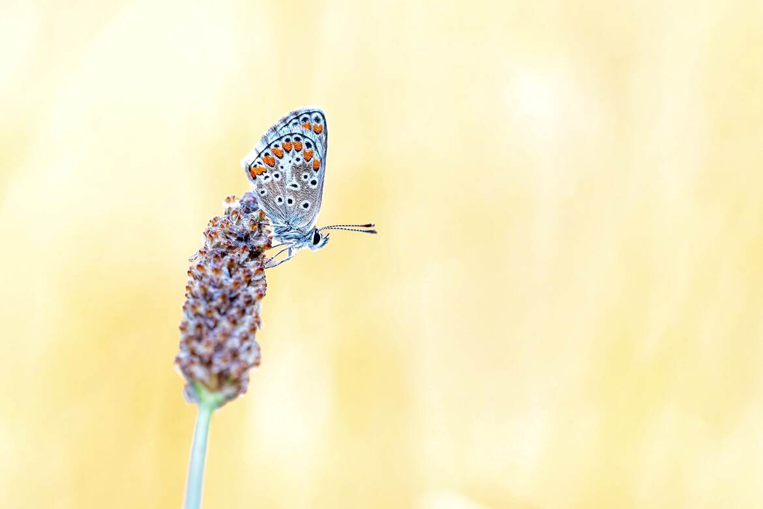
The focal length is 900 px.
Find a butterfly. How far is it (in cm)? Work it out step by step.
Location: (293, 181)
Endpoints: (290, 112), (296, 251)
Size in pixels = √((296 - 290)² + (251 - 112)²) = 139 px
Actual size ≈ 1.7 cm
Depth = focal length × actual size / size in pixels = 900 × 1.7 / 139 = 11.0 cm
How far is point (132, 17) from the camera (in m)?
0.133
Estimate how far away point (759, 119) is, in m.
0.128
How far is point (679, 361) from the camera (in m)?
0.126
